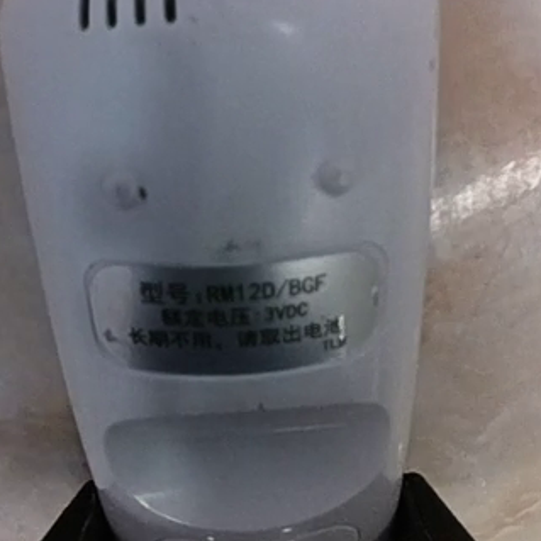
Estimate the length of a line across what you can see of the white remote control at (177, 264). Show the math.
Real span: about 4.4 cm
Edge pixels: (39, 264), (424, 264)
Span in pixels = 424 - 39 = 385 px
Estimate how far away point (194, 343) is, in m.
0.059
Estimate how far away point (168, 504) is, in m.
0.068
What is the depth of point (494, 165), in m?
0.076
